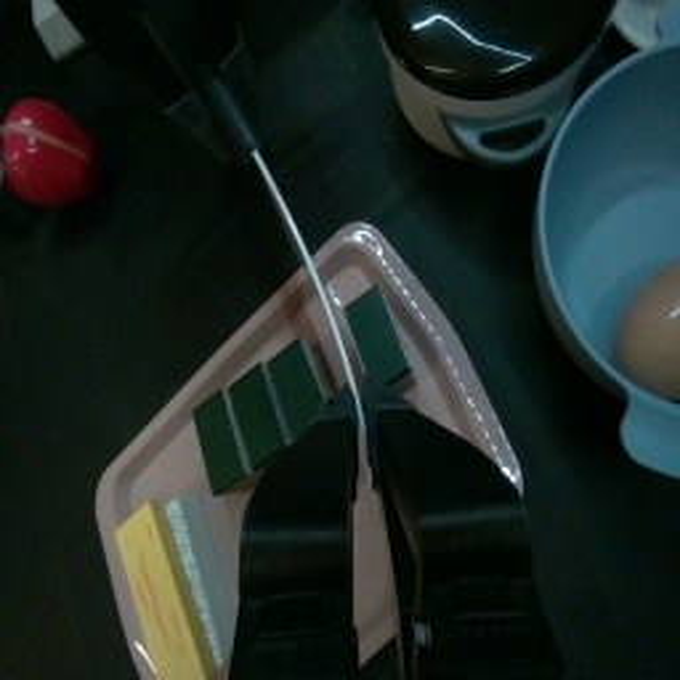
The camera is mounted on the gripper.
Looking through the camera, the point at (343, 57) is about 29.3cm away.
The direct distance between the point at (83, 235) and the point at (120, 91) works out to 9.7cm.
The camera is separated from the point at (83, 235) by 32.2cm.
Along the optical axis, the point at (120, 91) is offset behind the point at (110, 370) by 5.1cm.
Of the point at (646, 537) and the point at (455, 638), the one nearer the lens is the point at (455, 638).
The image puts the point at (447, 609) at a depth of 7.0cm.
